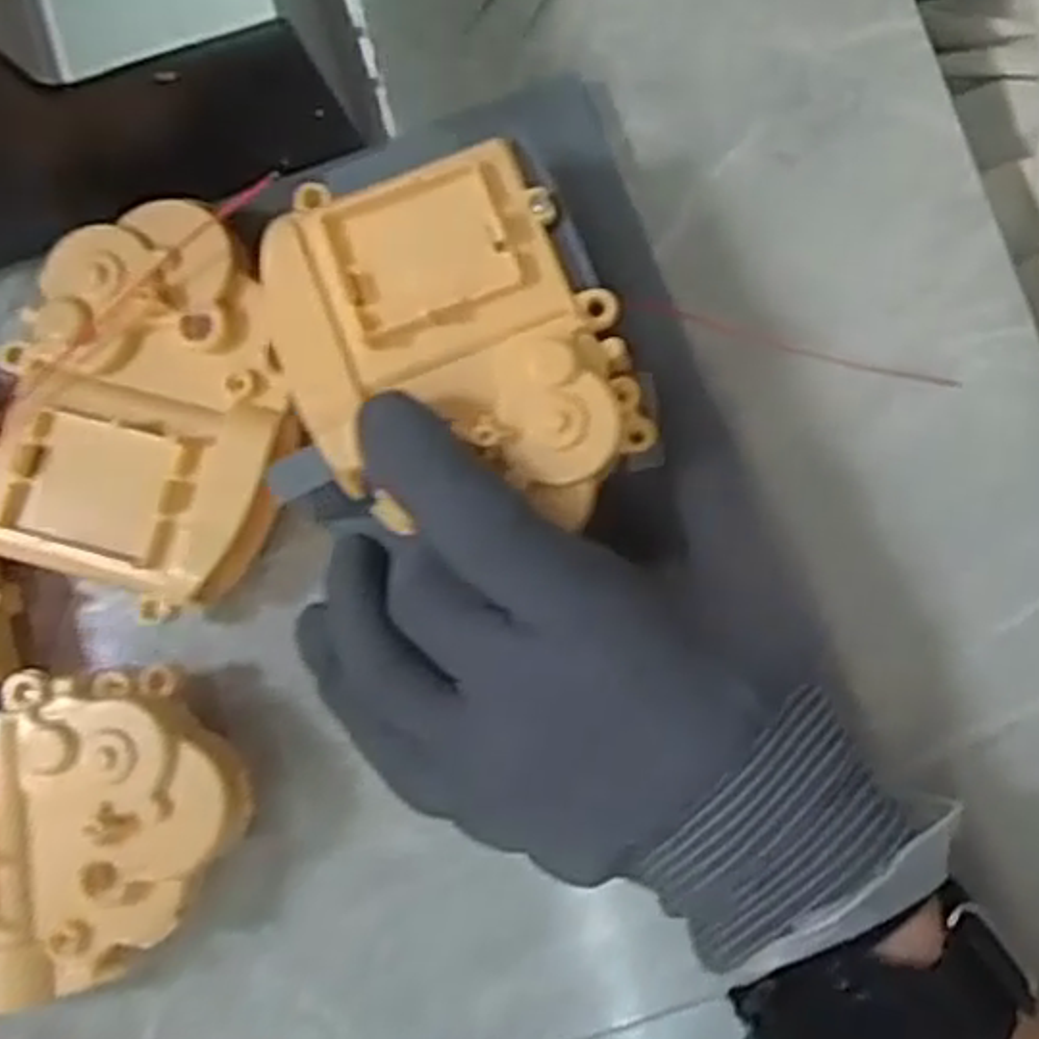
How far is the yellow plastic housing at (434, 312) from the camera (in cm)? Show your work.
Edge pixels: (454, 153), (572, 531)
True size ≈ 9.2 cm
Size in the image = √((572 - 454)² + (531 - 153)²) = 396 px
Focal length ≈ 1240 px
Depth = focal length · true size / size in the image = 1240 · 9.2 / 396 = 28.8 cm
